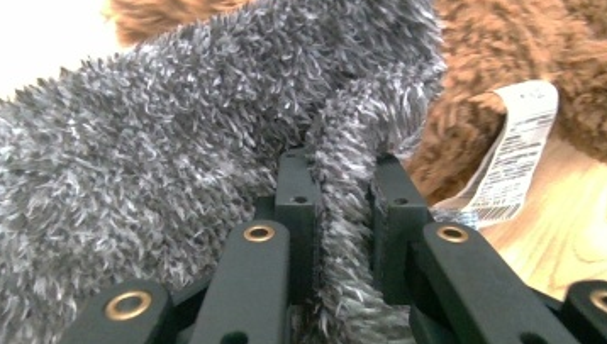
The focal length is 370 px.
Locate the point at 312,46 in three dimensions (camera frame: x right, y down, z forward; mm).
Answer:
(3, -37, 111)

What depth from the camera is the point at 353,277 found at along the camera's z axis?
8.5 cm

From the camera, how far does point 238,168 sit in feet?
0.382

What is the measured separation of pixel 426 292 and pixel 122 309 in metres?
0.056

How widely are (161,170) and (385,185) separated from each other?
7.2cm

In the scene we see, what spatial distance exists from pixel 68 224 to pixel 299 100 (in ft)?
0.264

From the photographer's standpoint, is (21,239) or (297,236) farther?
(21,239)

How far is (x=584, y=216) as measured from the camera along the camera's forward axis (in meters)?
0.206

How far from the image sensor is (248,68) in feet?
0.377

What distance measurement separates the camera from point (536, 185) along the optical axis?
0.714ft

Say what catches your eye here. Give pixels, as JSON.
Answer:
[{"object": "white sewn-in label", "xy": [509, 148]}]

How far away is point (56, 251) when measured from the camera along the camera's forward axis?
4.34 inches

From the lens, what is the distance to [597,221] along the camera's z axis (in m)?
0.205

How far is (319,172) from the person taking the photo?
98mm

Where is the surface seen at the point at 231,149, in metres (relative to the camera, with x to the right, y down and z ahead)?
(-0.023, -0.007, 0.119)

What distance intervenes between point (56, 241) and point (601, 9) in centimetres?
26.2

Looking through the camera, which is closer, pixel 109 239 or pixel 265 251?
pixel 265 251

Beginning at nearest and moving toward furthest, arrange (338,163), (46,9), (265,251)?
(265,251), (338,163), (46,9)
